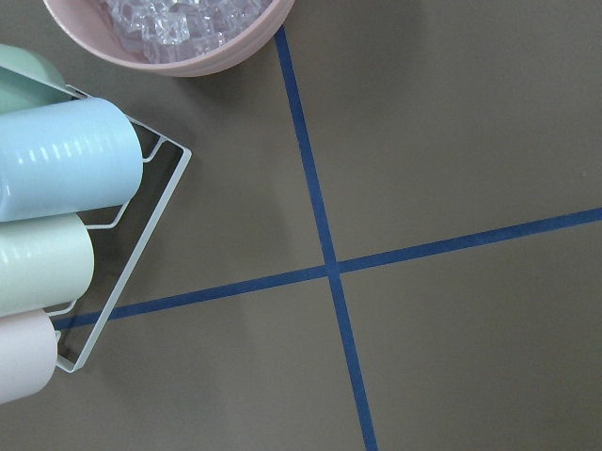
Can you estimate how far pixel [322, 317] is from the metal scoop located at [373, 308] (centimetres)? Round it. I don't see any metal scoop in this image.
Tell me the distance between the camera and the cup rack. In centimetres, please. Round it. About 39 centimeters.
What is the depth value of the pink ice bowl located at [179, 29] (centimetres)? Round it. About 32 centimeters.
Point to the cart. The camera can't see the cart from here.
